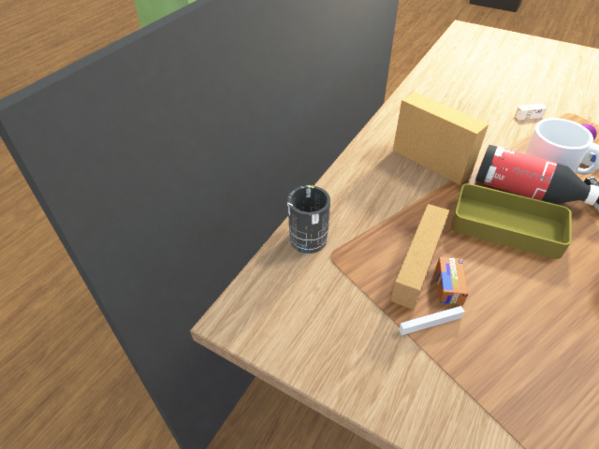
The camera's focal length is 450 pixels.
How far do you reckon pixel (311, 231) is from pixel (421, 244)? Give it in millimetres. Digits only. 157
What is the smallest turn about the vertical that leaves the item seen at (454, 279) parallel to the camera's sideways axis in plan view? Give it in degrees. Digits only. 83
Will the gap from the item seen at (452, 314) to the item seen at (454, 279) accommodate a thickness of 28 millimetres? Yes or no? no
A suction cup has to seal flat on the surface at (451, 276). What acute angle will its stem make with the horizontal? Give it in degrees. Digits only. 90
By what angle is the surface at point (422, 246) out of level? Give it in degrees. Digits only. 0
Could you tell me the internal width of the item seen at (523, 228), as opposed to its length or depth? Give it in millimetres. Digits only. 81
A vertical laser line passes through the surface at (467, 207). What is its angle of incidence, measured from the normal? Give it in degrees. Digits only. 0
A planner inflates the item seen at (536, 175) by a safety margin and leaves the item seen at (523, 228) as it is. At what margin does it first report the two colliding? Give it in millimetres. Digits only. 16
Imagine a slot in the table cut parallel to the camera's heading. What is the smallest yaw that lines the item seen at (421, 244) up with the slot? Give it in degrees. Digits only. 26
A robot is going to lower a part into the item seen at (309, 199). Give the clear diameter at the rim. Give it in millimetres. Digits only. 52
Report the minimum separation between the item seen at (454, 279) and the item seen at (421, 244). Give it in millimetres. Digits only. 8
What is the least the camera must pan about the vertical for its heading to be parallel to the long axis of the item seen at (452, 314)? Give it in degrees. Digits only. 73
